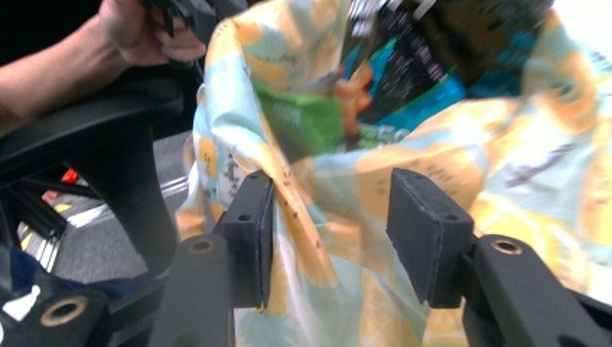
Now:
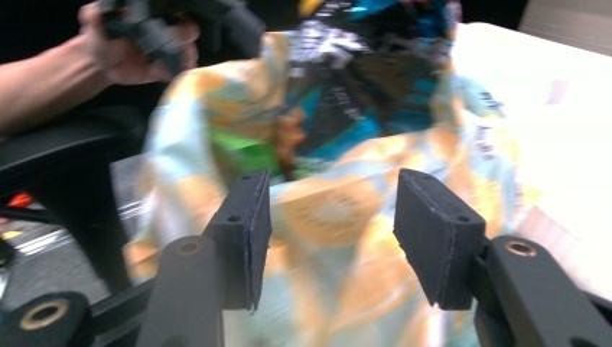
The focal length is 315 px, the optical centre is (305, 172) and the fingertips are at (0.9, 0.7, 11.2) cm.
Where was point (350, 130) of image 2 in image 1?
[429, 93]
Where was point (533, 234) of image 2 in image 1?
out of view
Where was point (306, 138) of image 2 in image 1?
[374, 102]
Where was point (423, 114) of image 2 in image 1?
[517, 76]
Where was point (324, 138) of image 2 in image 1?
[396, 102]
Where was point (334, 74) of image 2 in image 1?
[413, 23]
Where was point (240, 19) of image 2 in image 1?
out of view
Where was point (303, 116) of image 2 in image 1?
[370, 76]
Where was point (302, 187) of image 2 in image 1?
[379, 156]
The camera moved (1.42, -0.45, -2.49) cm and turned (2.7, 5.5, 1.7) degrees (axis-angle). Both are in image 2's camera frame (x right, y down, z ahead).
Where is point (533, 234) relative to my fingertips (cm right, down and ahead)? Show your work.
Same point in image 1: out of view, so can't triangulate
Depth by eye ~ 22.6 cm
Right of the camera ~ 16.6 cm
Down from the camera ~ 4.5 cm
From the fingertips = (right, down, depth) - fingertips = (16.6, 4.5, 22.6) - (0.9, 0.7, 11.2) = (15.7, 3.8, 11.4) cm
Between the fingers? no
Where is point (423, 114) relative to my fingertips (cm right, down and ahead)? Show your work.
Same point in image 1: (517, 76)
Lens distortion: small
With the camera's turn undone = (517, 76) rotated by (-2.7, -5.5, -1.7) degrees = (471, 91)
Shift in x = 471 - 423 = 48 px
Pixels from centre = 471 - 305 = 166 px
Depth = (focal length * move right - pixels from centre * move ahead) / shift = (315 * 1.42 - 166 * (-2.49)) / 48 = (447.3 - (-413.34)) / 48 = 860.64 / 48 = 17.9 cm
Right of the camera = (x - centre x) * depth / focal length = (423 - 305) * 17.9 / 315 = 6.7 cm
Down from the camera = (y - centre y) * depth / focal length = (114 - 172) * 17.9 / 315 = -3.3 cm
From the fingertips = (right, down, depth) - fingertips = (6.7, -3.3, 17.9) - (0.9, 0.7, 11.2) = (5.8, -4.0, 6.7) cm
Between the fingers? no
